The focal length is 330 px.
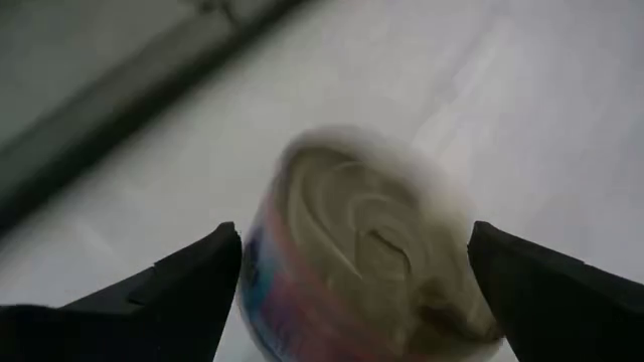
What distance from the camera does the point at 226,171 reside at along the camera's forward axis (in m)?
0.185

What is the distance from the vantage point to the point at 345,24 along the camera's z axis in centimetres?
25.6

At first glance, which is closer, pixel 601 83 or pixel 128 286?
pixel 128 286

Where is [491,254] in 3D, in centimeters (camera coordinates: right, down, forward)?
(4.7, 2.0, 9.2)

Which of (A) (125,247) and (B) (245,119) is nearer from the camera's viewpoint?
(A) (125,247)

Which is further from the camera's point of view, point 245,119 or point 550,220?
point 245,119

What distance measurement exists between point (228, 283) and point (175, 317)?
0.084 feet

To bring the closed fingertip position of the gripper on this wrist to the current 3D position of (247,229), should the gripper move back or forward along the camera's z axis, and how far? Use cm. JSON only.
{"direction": "forward", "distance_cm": 5.7}

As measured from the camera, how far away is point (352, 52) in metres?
0.238

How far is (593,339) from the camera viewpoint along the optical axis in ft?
0.204

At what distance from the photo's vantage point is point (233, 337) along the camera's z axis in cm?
14.0

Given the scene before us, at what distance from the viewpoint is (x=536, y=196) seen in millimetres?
175

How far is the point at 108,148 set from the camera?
0.633 feet

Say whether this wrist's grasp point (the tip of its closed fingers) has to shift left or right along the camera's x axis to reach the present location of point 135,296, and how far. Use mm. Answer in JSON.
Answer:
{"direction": "left", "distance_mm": 46}

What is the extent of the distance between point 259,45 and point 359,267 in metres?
0.198

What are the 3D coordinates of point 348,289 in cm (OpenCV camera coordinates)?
(0.7, 3.3, 10.3)

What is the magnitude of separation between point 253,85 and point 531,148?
0.180 meters

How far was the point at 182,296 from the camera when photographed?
6.9cm

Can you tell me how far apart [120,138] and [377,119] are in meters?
0.158

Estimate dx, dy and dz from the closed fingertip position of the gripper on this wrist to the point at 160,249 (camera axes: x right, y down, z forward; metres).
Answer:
(-0.092, 0.014, 0.052)

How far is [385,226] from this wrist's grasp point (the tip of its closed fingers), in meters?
0.016

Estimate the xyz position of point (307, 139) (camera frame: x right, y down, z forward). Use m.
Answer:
(-0.011, -0.027, 0.197)

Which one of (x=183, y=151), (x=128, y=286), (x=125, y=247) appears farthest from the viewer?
(x=183, y=151)

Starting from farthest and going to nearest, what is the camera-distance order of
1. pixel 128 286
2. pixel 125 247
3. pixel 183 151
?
pixel 183 151
pixel 125 247
pixel 128 286

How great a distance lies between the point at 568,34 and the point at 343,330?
283mm

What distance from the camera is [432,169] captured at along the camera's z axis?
18.5 cm

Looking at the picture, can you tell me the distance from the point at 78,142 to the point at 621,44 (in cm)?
37.2
